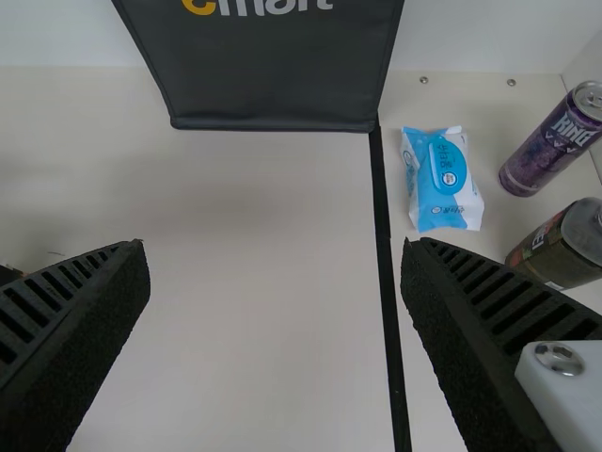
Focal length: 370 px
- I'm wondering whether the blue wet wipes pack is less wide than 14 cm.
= yes
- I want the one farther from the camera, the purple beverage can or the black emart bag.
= black emart bag
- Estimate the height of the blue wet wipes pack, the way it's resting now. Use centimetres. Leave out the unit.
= 6.0
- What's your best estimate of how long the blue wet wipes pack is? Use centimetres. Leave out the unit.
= 12.8
